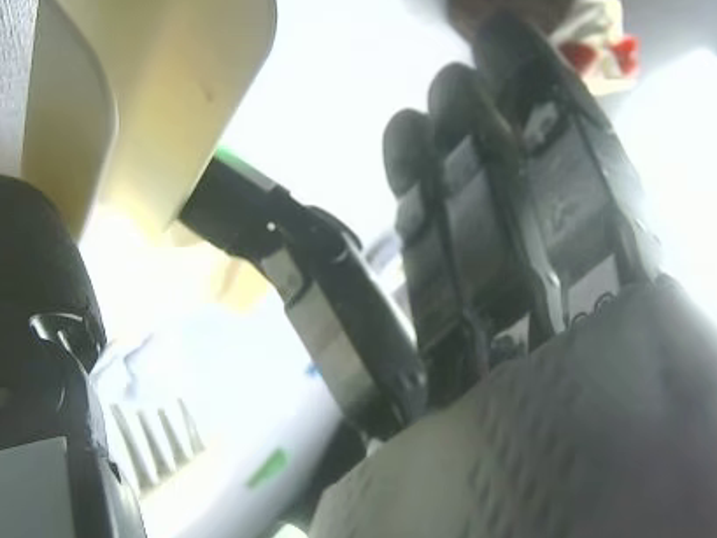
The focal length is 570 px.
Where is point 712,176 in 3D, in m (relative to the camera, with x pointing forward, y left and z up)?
(0.300, -0.197, 0.053)

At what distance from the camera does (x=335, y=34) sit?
0.727 ft

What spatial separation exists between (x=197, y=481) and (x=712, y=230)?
0.317 meters

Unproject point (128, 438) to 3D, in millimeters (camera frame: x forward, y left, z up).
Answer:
(268, 100, -75)

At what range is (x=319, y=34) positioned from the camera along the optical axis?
0.708 feet

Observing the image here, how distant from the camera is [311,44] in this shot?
217 millimetres

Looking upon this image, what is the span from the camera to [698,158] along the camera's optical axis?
0.302m

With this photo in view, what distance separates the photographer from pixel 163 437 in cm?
28.2

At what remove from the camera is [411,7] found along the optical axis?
0.802 feet

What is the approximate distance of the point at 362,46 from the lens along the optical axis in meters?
0.237

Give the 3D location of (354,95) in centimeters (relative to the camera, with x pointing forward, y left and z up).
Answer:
(25.8, 0.1, 7.5)

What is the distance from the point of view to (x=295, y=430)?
578 mm

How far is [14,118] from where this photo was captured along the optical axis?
0.156m
